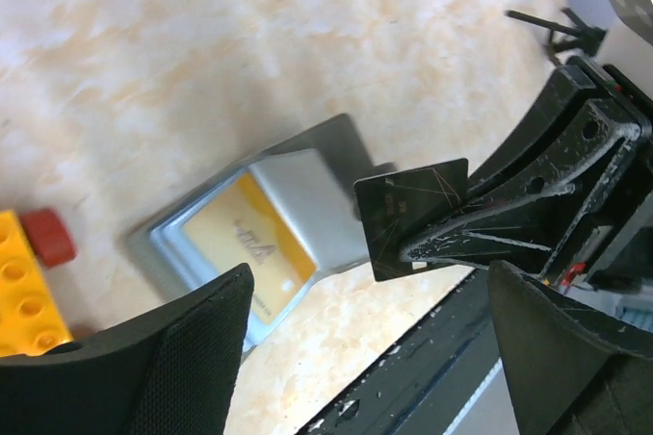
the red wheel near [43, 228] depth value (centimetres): 18
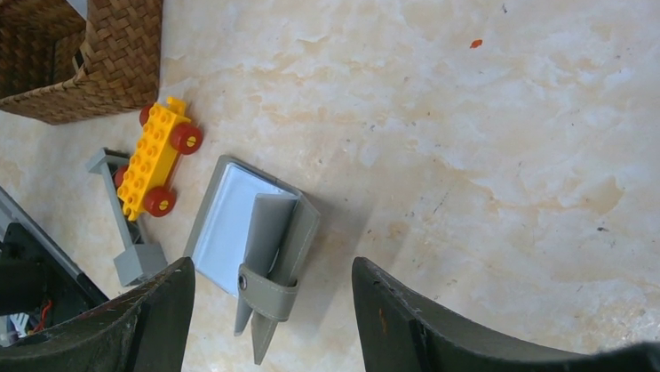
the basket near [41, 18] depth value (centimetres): 42
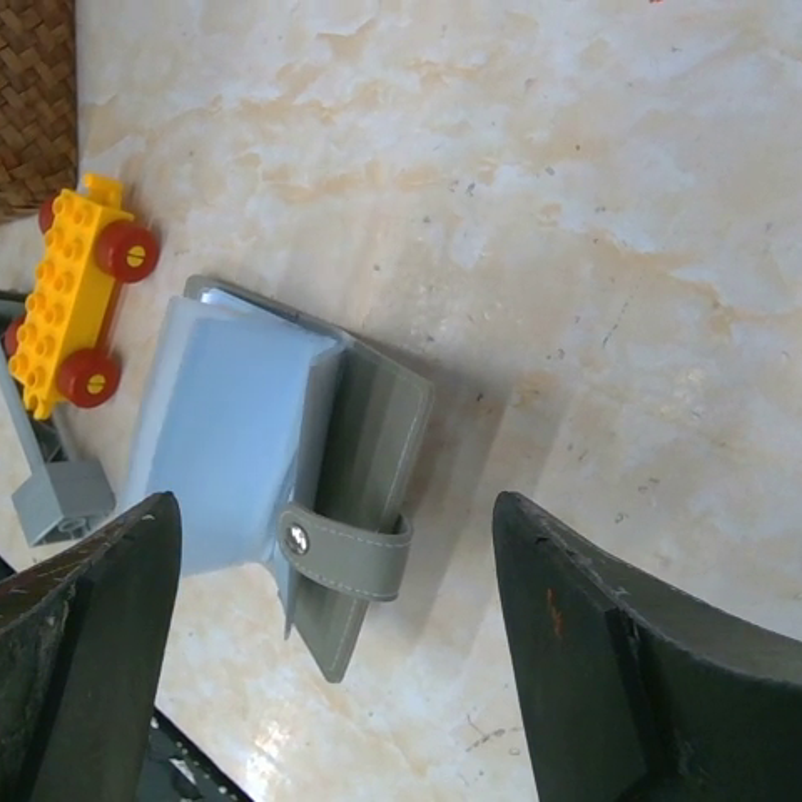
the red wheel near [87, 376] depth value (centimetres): 34
